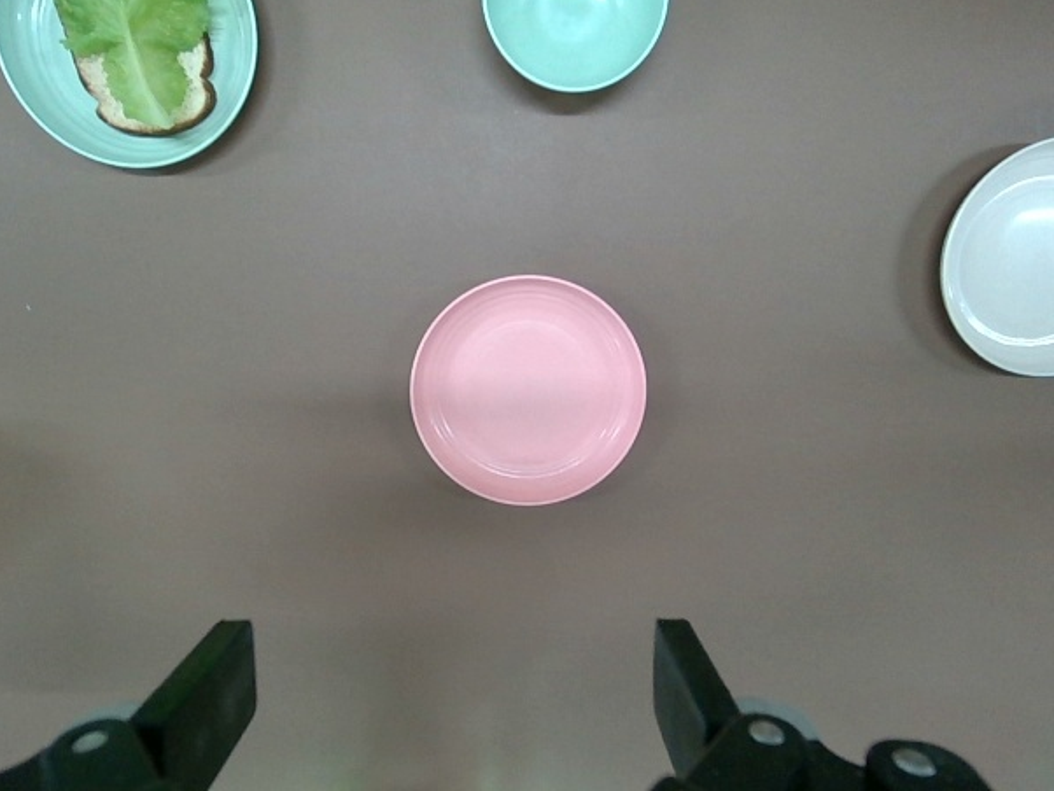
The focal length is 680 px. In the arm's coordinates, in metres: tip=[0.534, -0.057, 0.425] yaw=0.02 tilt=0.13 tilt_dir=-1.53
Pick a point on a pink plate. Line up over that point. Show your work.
Pink plate: at (526, 392)
Going straight down, the gripper lands at: (485, 342)
Error right in the image ≈ 0.034 m
Error up in the image ≈ -0.044 m
Image right, in the arm's axes = (cos(yaw), sin(yaw)) = (cos(0.02), sin(0.02)) = (1.000, 0.020)
Image up, in the arm's axes = (-sin(yaw), cos(yaw)) = (-0.020, 1.000)
Move = error right × image right + error up × image up = 0.034 × (1.000, 0.020) + (-0.044) × (-0.020, 1.000) = (0.035, -0.043) m
Goal = tip + move = (0.534, -0.057) + (0.035, -0.043) = (0.569, -0.100) m
Length of the move = √(0.035² + (-0.043)²) = 0.055 m
Lined up already (within 0.02 m)? 0.055 ≥ 0.02, so no
